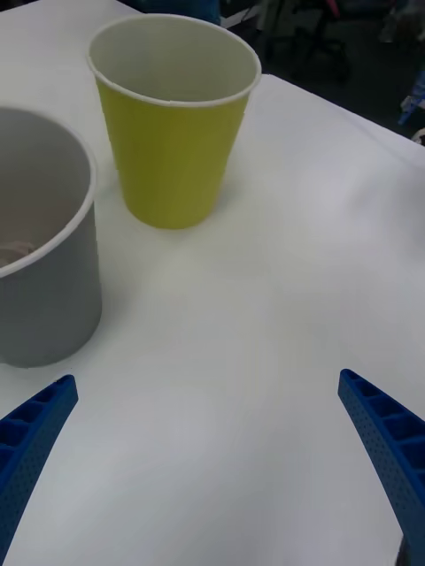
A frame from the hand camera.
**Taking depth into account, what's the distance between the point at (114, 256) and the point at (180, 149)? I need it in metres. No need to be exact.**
0.18

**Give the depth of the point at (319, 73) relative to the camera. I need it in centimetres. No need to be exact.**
270

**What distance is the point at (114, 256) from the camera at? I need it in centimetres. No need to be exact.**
51

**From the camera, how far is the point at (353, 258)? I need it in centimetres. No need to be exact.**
56

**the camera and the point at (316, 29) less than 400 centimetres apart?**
Yes

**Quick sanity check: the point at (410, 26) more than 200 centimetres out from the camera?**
Yes

